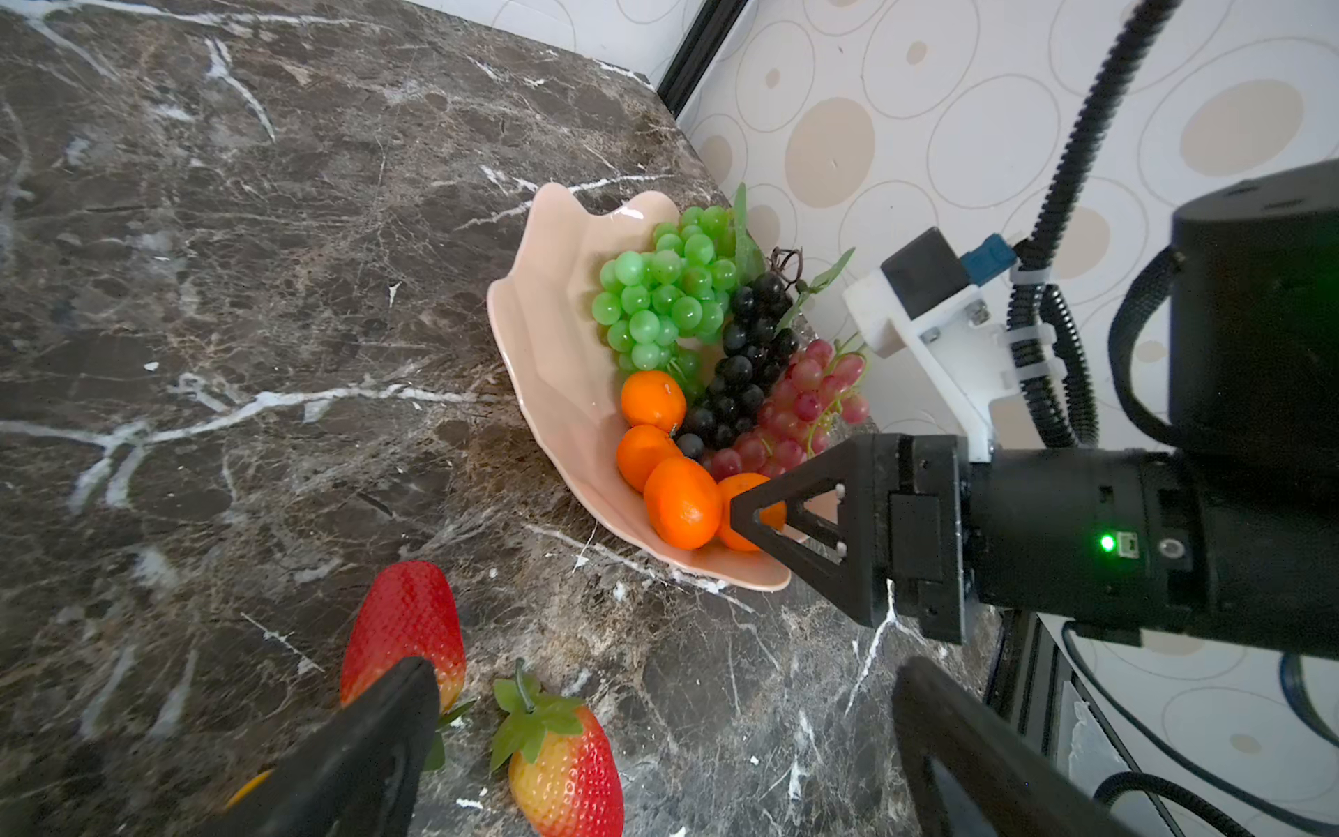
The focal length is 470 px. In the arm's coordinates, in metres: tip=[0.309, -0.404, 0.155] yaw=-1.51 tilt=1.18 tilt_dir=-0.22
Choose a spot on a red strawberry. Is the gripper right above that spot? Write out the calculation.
Red strawberry: at (405, 623)
Going straight down, the gripper lands at: (465, 737)
Offset right in the picture ≈ -0.036 m
Offset up in the picture ≈ 0.031 m
Picture right, in the arm's axes = (cos(yaw), sin(yaw)) = (cos(-1.51), sin(-1.51)) = (0.061, -0.998)
Picture up, in the arm's axes = (-sin(yaw), cos(yaw)) = (0.998, 0.061)
Move = offset right * picture right + offset up * picture up = -0.036 * (0.061, -0.998) + 0.031 * (0.998, 0.061) = (0.029, 0.038) m
New position = tip + move = (0.309, -0.404) + (0.029, 0.038) = (0.338, -0.366) m
Length of the move = sqrt(0.029^2 + 0.038^2) = 0.048 m
Lined up (within 0.02 m)? 0.048 >= 0.02, so no
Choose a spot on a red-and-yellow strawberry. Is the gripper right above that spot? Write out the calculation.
Red-and-yellow strawberry: at (572, 775)
Going straight down, the gripper lands at: (465, 737)
Offset right in the picture ≈ 0.034 m
Offset up in the picture ≈ -0.012 m
Picture right, in the arm's axes = (cos(yaw), sin(yaw)) = (cos(-1.51), sin(-1.51)) = (0.061, -0.998)
Picture up, in the arm's axes = (-sin(yaw), cos(yaw)) = (0.998, 0.061)
Move = offset right * picture right + offset up * picture up = 0.034 * (0.061, -0.998) + (-0.012) * (0.998, 0.061) = (-0.010, -0.035) m
New position = tip + move = (0.309, -0.404) + (-0.010, -0.035) = (0.299, -0.439) m
Length of the move = sqrt((-0.010)^2 + (-0.035)^2) = 0.036 m
Lined up (within 0.02 m)? 0.036 >= 0.02, so no
